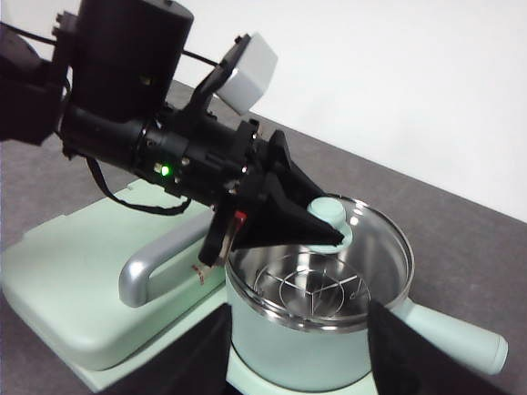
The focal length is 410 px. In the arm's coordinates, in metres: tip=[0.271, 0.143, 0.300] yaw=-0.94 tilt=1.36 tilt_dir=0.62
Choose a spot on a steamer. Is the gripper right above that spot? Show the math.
Steamer: at (300, 349)
Going straight down, the gripper lands: below the image
Gap right in the image ≈ 0.011 m
Gap up in the image ≈ 0.115 m
Image right, in the arm's axes = (cos(yaw), sin(yaw)) = (cos(-0.94), sin(-0.94)) = (0.590, -0.808)
Image up, in the arm's axes = (-sin(yaw), cos(yaw)) = (0.808, 0.590)
Move = gap right * image right + gap up * image up = 0.011 * (0.590, -0.808) + 0.115 * (0.808, 0.590) = (0.099, 0.059) m
Goal = tip + move = (0.271, 0.143) + (0.099, 0.059) = (0.370, 0.202) m
Length of the move = sqrt(0.099^2 + 0.059^2) = 0.115 m
Lined up (within 0.02 m)? 0.115 >= 0.02, so no
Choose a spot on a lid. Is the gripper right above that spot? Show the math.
Lid: at (378, 240)
Going straight down, the gripper lands: below the image
Gap right in the image ≈ 0.081 m
Gap up in the image ≈ 0.217 m
Image right, in the arm's axes = (cos(yaw), sin(yaw)) = (cos(-0.94), sin(-0.94)) = (0.590, -0.808)
Image up, in the arm's axes = (-sin(yaw), cos(yaw)) = (0.808, 0.590)
Move = gap right * image right + gap up * image up = 0.081 * (0.590, -0.808) + 0.217 * (0.808, 0.590) = (0.223, 0.063) m
Goal = tip + move = (0.271, 0.143) + (0.223, 0.063) = (0.494, 0.206) m
Length of the move = sqrt(0.223^2 + 0.063^2) = 0.232 m
Lined up (within 0.02 m)? 0.232 >= 0.02, so no
